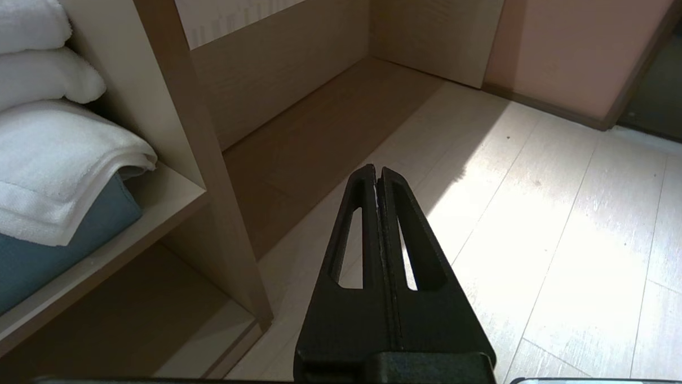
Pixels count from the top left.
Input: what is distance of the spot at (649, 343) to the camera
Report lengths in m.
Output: 0.746
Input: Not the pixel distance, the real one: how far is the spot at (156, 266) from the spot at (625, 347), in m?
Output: 1.010
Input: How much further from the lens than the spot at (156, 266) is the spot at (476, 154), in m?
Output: 0.366
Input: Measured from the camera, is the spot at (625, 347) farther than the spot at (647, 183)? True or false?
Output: false
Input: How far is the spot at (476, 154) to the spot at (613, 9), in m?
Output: 0.560
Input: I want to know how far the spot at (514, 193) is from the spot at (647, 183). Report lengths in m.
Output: 0.413
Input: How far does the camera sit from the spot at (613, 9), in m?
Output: 1.050
